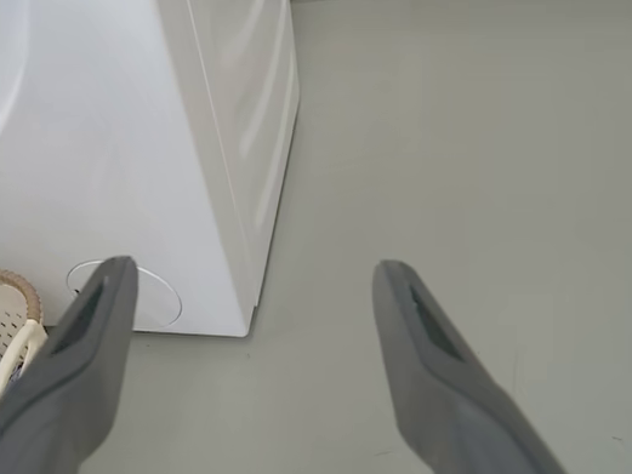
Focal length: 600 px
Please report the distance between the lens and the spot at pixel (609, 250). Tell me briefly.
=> The distance between the lens and the spot at pixel (609, 250) is 59.7 centimetres.
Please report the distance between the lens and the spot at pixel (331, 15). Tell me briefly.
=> The distance between the lens and the spot at pixel (331, 15) is 97.6 centimetres.
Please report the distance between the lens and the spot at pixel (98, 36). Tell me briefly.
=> The distance between the lens and the spot at pixel (98, 36) is 32.5 centimetres.
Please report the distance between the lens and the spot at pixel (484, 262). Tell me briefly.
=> The distance between the lens and the spot at pixel (484, 262) is 59.9 centimetres.
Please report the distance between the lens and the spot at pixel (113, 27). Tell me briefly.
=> The distance between the lens and the spot at pixel (113, 27) is 32.0 centimetres.
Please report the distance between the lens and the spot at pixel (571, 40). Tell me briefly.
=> The distance between the lens and the spot at pixel (571, 40) is 85.1 centimetres.
